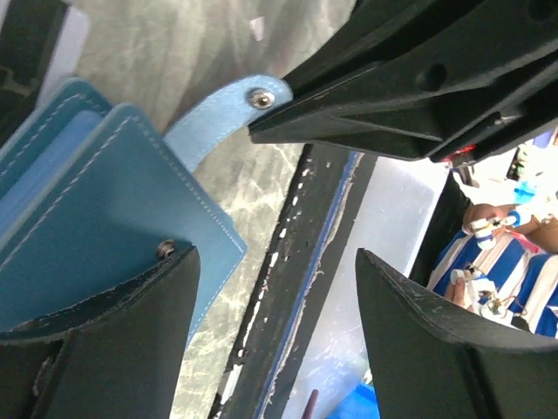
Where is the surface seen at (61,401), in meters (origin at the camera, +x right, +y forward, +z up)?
(-0.036, 0.063, -0.032)

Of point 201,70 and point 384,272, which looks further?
point 201,70

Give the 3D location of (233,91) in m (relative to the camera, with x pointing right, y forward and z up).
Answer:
(-0.017, 0.143, 0.045)

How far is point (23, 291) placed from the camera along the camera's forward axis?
0.098m

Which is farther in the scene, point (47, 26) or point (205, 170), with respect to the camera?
point (205, 170)

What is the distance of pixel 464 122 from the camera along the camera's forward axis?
135 mm

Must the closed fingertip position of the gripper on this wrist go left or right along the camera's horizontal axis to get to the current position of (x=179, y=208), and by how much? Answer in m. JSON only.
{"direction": "left", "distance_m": 0.034}

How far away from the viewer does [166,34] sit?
130 millimetres

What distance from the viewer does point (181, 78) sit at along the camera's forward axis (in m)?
0.142

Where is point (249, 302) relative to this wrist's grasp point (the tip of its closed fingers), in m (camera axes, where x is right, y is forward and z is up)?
(-0.018, 0.095, -0.042)

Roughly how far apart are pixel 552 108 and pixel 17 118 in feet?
0.527

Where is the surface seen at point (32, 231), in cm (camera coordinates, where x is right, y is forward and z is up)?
(-6.1, 9.5, -0.6)

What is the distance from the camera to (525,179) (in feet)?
2.942

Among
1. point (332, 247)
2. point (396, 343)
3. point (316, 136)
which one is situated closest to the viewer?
point (396, 343)

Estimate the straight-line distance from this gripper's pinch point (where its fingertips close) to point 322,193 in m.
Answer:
0.131

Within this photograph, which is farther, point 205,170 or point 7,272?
point 205,170

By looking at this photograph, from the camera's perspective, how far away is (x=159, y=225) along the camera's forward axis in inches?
5.12

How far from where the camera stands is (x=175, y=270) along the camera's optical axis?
0.120 meters

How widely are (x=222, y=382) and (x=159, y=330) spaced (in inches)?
6.56

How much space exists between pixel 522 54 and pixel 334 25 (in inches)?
5.50

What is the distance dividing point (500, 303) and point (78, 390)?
3.766ft

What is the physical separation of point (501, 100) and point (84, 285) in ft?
0.459

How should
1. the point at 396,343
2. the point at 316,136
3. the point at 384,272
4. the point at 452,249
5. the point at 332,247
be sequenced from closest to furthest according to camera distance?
the point at 396,343
the point at 384,272
the point at 316,136
the point at 332,247
the point at 452,249

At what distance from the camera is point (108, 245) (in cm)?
11.5

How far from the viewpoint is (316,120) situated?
0.148 m

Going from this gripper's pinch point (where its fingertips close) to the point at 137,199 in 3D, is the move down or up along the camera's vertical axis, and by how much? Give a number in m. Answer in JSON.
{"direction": "up", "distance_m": 0.021}

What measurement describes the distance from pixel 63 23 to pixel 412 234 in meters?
0.586
